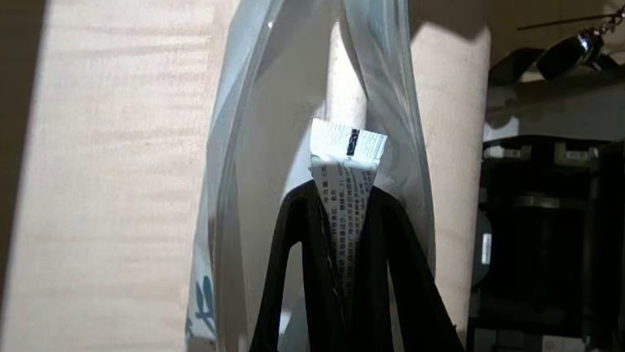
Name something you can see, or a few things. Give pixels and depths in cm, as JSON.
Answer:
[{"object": "tube", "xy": [348, 162], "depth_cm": 11.2}]

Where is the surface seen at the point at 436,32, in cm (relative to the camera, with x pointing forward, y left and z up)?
(24.5, -5.5, 6.4)

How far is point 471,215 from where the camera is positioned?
24.2 cm

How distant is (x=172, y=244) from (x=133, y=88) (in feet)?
0.239

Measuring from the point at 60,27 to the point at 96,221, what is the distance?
92mm

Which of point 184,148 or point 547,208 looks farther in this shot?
point 547,208

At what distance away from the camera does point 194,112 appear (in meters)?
0.238

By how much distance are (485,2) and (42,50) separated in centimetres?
20.6

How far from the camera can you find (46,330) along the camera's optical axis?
22.3 centimetres

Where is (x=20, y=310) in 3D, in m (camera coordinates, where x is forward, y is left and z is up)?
(0.224, 0.130, -0.059)

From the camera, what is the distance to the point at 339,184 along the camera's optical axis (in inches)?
4.37

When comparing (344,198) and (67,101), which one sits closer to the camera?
(344,198)

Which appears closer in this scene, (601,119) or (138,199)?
(138,199)

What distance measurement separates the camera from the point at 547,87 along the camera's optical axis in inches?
31.61

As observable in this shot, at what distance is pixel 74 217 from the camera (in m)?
0.231

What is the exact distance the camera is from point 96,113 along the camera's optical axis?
0.238 meters

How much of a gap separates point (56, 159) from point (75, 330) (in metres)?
0.077

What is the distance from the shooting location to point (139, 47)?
0.242 m
